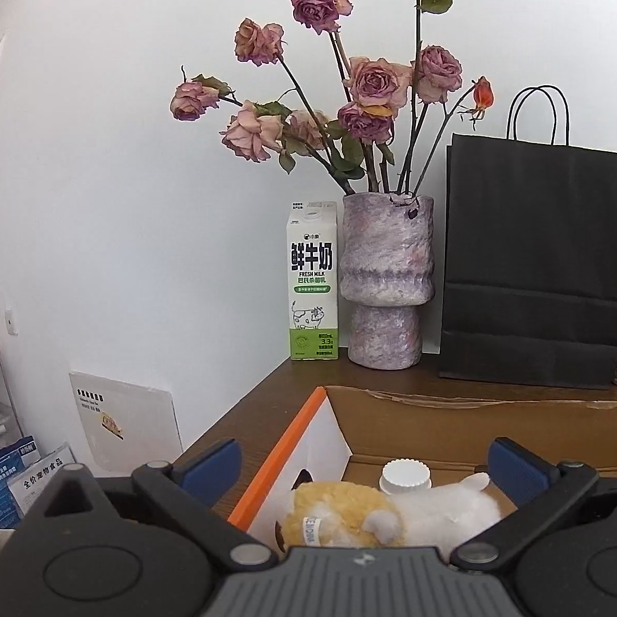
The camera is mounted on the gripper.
Moving the black paper bag at column 537, row 219 which way, right or left, would make it more off-centre in the picture?
[A] right
[B] left
A
Pushed sideways the long way to the frame's border, which border does the black paper bag at column 537, row 219 hit, right or left?
[A] right
[B] left
B
